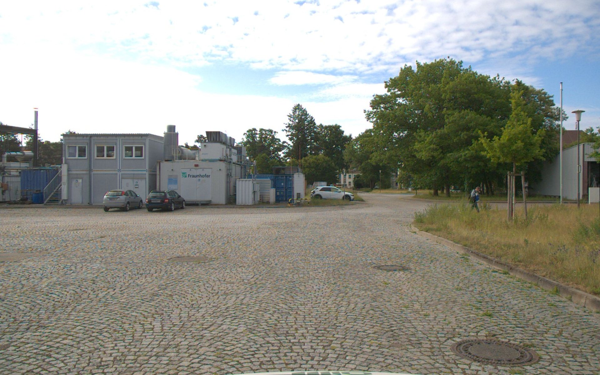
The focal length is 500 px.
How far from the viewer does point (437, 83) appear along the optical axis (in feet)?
197

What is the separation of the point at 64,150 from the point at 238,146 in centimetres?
1650

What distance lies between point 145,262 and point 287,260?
9.68 feet

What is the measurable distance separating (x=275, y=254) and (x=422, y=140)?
47560mm

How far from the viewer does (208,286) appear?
7.84m

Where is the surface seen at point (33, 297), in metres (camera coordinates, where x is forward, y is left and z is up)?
(6.93, 3.73, -1.48)

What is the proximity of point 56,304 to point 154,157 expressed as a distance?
3929 centimetres

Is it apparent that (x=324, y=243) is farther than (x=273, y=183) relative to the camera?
No

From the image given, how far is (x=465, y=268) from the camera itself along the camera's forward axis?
33.1ft

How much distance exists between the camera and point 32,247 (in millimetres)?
12501

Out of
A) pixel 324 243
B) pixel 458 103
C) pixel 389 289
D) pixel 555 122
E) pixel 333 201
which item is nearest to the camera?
pixel 389 289

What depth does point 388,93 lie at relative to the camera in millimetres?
70034

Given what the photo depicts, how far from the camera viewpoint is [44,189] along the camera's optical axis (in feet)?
150

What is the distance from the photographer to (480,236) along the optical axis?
577 inches

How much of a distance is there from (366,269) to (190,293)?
3836 mm

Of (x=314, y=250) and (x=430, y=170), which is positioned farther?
(x=430, y=170)

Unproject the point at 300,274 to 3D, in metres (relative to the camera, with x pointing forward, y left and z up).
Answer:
(9.28, 0.08, -1.57)

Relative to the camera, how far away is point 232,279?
8.53 m

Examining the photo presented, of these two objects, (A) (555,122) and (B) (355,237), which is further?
(A) (555,122)

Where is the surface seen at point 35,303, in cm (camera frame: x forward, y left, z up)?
(663, 355, -149)

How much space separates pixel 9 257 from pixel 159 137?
35.7 metres

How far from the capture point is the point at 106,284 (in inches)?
315

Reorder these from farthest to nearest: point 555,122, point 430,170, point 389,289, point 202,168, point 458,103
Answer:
point 430,170 → point 555,122 → point 458,103 → point 202,168 → point 389,289
